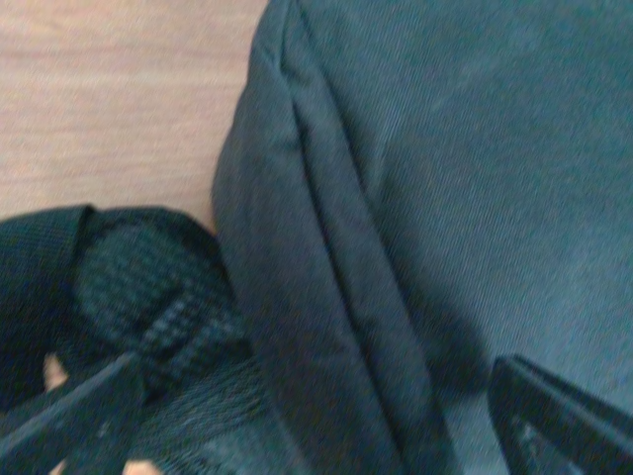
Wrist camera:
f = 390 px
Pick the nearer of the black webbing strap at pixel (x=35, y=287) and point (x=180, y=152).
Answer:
the black webbing strap at pixel (x=35, y=287)
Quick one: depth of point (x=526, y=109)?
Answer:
11.4 cm
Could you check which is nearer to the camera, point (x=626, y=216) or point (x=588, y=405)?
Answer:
point (x=588, y=405)
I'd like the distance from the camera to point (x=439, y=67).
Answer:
10.5 cm
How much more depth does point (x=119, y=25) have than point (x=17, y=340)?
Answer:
5.9 cm
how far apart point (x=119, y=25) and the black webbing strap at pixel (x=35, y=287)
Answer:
11.8 cm
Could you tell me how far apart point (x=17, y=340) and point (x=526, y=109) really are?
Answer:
15.9 cm
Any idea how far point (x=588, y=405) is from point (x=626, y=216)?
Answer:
8.7 cm
